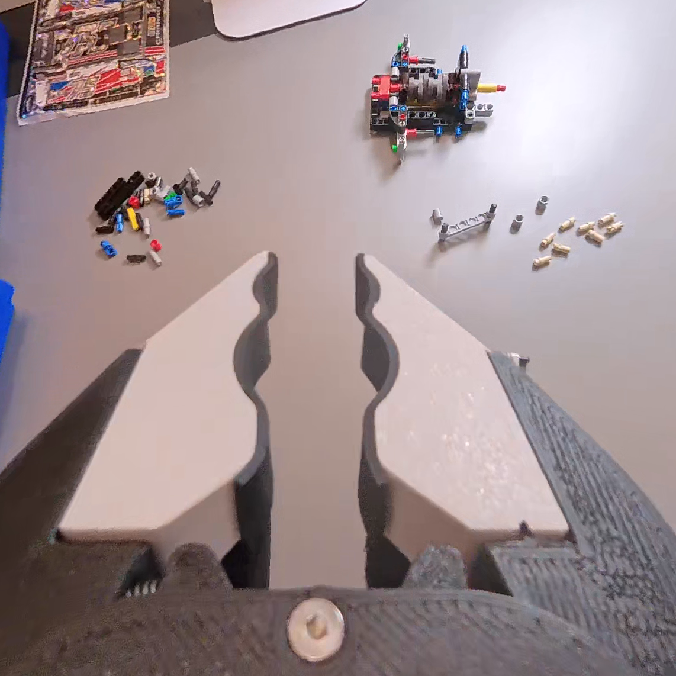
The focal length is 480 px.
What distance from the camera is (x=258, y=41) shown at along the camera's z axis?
46.0cm

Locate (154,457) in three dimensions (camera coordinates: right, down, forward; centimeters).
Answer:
(-2.8, 1.8, 7.4)

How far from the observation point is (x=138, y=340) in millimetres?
389

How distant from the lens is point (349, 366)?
364mm

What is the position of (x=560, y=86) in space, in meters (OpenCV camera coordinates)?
(0.192, -0.221, 0.407)

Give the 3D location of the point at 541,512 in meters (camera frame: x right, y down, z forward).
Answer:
(0.028, 0.024, 0.069)

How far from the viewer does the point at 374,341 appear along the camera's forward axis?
10.4cm

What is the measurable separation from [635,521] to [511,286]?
1.043 feet

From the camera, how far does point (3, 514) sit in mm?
65

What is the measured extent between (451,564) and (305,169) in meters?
0.398

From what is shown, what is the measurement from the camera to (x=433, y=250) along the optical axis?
1.251ft

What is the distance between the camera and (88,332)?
39.5 cm

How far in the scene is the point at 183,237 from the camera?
409 millimetres

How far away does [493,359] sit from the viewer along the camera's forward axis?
0.095 metres
